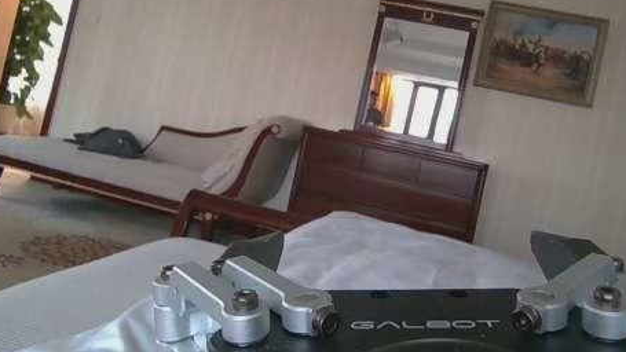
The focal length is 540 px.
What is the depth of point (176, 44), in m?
3.835
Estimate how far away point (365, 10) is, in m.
3.688
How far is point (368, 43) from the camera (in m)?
3.670
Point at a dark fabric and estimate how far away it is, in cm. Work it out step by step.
Location: (112, 142)
Endpoints: (74, 134), (140, 147)
Size in pixels = √((140 − 74)² + (147 − 134)²) = 67 px
Physical size ≈ 47.7 cm
Depth = focal length × physical size ÷ size in pixels = 540 × 47.7 ÷ 67 = 384.4 cm
